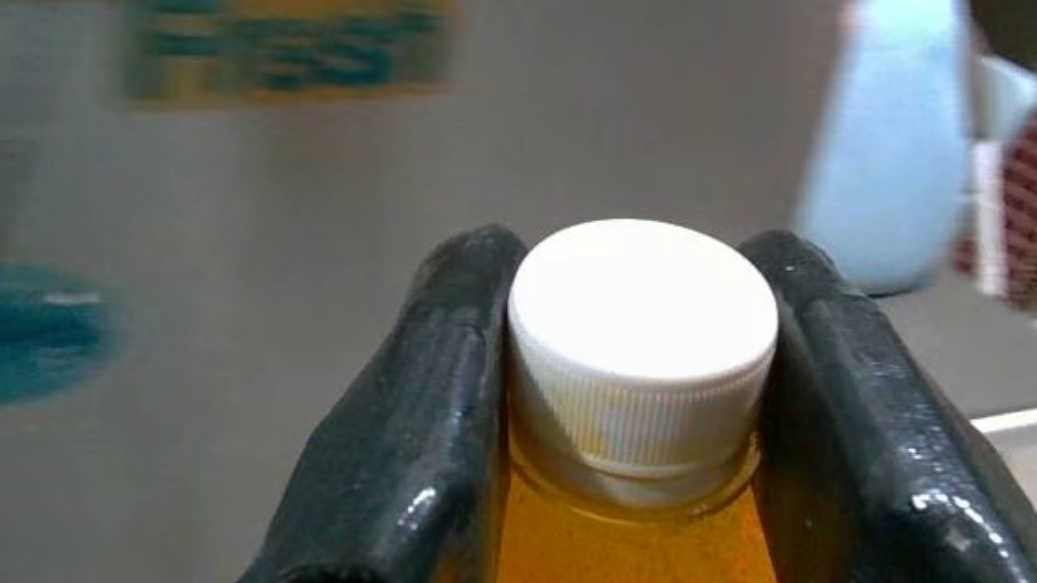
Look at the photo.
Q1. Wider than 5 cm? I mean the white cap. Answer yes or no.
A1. no

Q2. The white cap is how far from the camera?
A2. About 7.2 cm from the camera.

